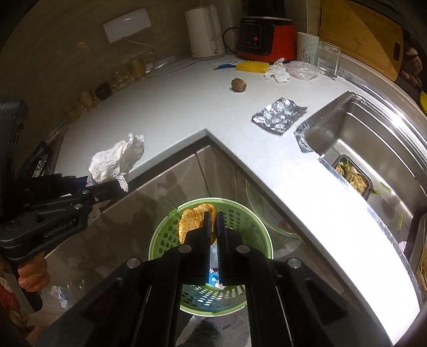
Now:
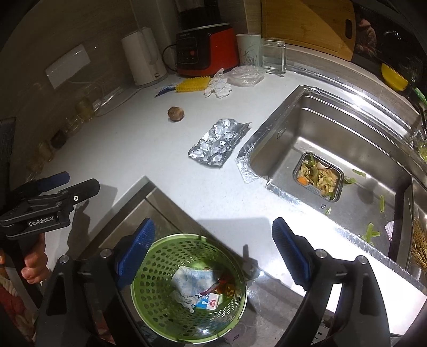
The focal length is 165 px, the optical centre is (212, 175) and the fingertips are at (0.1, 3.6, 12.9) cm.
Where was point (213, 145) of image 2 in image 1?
[274, 116]
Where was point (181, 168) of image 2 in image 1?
[243, 128]
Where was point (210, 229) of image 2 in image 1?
[268, 183]
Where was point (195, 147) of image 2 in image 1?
[258, 114]
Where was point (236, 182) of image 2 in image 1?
[294, 150]
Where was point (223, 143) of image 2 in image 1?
[283, 117]
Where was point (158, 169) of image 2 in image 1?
[220, 125]
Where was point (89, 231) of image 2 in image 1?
[134, 168]
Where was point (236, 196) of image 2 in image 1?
[294, 161]
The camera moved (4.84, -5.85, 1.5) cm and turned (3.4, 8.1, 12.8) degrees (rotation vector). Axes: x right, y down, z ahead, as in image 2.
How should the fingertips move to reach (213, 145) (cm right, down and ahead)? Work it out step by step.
In image 1: (274, 116)
Lens distortion: too large to triangulate
Estimated depth ≈ 28.3 cm
Right of the camera ≈ 0.1 cm
Down from the camera ≈ -5.3 cm
Offset = (right, down, depth) - fingertips = (0.1, -5.3, 28.3) - (0.1, 3.6, 12.9) = (0.0, -8.9, 15.4) cm
Would closing now pinch that exact spot? no
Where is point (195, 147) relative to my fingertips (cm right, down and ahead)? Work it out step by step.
In image 1: (258, 114)
Lens distortion: too large to triangulate
Estimated depth ≈ 27.6 cm
Right of the camera ≈ -3.0 cm
Down from the camera ≈ -4.8 cm
Offset = (right, down, depth) - fingertips = (-3.0, -4.8, 27.6) - (0.1, 3.6, 12.9) = (-3.1, -8.4, 14.7) cm
Would closing now pinch that exact spot? no
